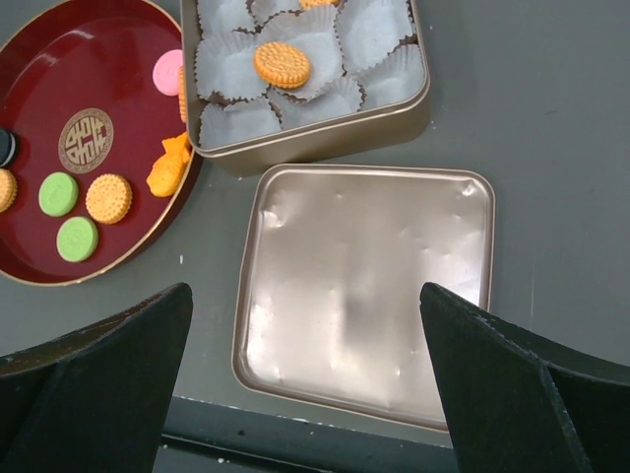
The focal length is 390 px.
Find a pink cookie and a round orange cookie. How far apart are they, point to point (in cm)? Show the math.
Pink cookie: at (167, 66), depth: about 37.4 cm
Round orange cookie: at (108, 199), depth: about 36.2 cm
Offset in the image plane: about 14.1 cm
Depth offset = 37.4 - 36.2 = 1.2 cm
Distance = sqrt(offset in the image plane^2 + depth offset^2) = sqrt(14.1^2 + 1.2^2) = 14.2 cm
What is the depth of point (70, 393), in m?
0.074
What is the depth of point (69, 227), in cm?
37.4
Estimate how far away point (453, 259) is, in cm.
28.6
